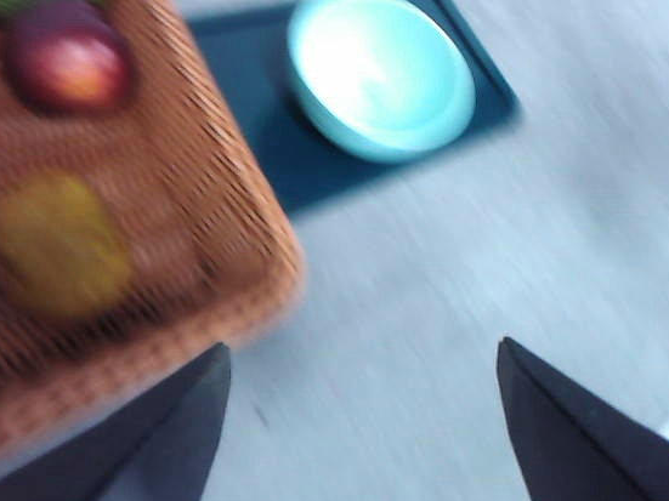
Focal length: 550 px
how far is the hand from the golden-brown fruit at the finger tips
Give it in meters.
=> 0.19
